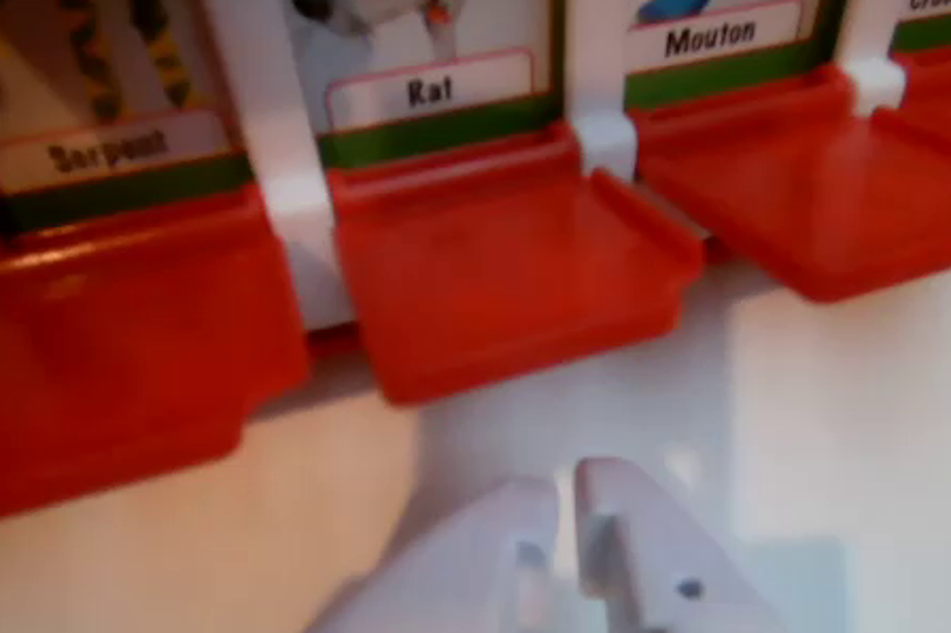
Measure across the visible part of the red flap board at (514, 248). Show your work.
Actual span ≈ 2.7 cm
Opposite edges: (352, 293), (659, 209)
Span in pixels = √((659 - 352)² + (293 - 209)²) = 318 px
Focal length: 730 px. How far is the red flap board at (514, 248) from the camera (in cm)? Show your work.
Depth = focal length × actual span / span in pixels = 730 × 2.7 / 318 = 6.2 cm
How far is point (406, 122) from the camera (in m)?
0.076
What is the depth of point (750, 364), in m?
0.102
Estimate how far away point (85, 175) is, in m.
0.070
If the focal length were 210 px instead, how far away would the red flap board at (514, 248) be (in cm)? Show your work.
Depth = focal length × actual span / span in pixels = 210 × 2.7 / 318 = 1.8 cm
